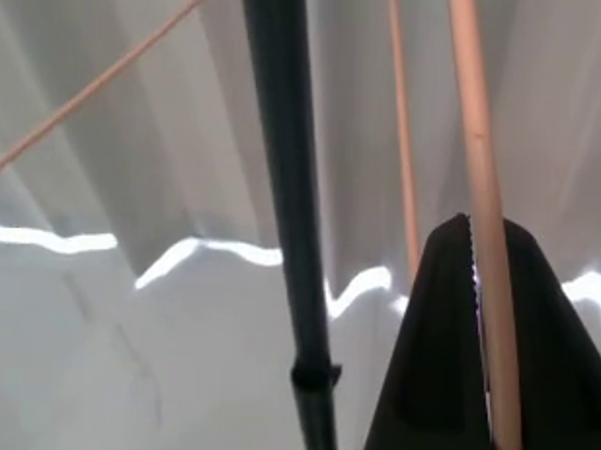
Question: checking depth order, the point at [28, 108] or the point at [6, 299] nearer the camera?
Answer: Of the point at [6, 299] and the point at [28, 108], the one nearer the lens is the point at [28, 108].

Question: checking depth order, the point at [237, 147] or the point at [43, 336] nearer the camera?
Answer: Of the point at [43, 336] and the point at [237, 147], the one nearer the lens is the point at [237, 147].

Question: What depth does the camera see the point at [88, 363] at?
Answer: The distance from the camera to the point at [88, 363] comes out to 4.1 ft.

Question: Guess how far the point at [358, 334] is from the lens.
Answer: From where the picture was taken, the point at [358, 334] is about 4.1 ft away.

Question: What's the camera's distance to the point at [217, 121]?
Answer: In camera coordinates, the point at [217, 121] has a depth of 3.6 ft.

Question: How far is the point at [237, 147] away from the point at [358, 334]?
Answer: The segment joining the point at [237, 147] and the point at [358, 334] has a length of 1.4 ft.

